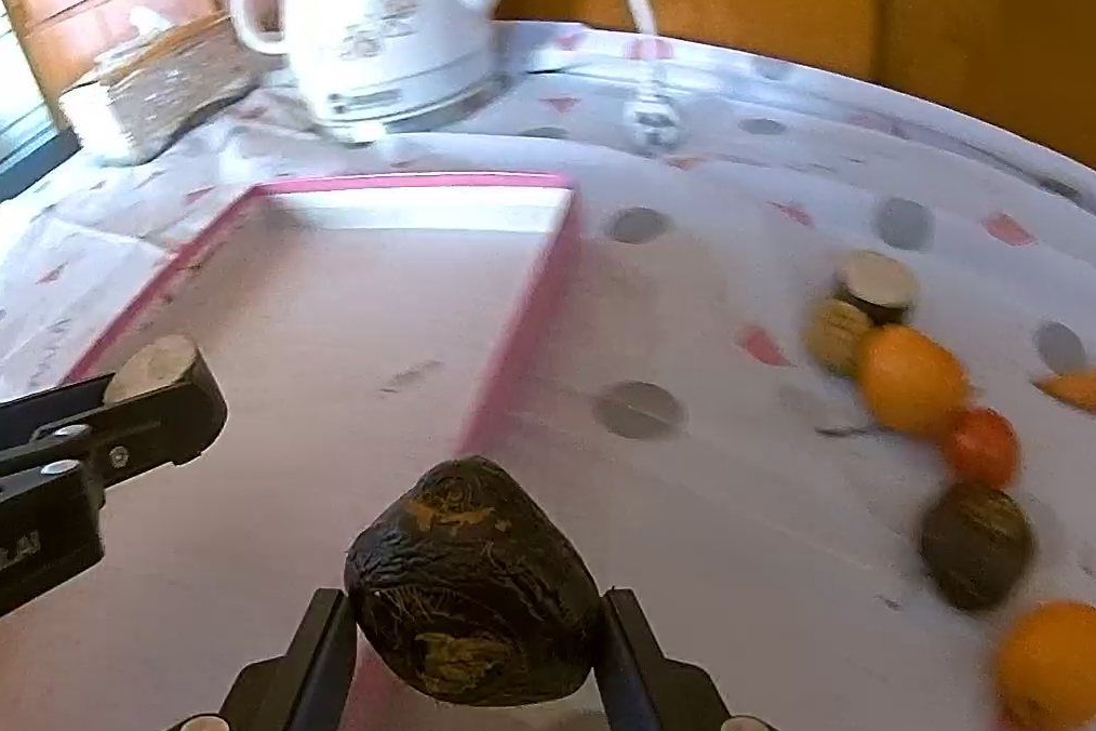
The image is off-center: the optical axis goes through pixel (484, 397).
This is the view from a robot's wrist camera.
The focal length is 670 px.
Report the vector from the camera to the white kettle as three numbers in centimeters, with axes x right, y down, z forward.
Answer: (-5.4, -27.3, 36.4)
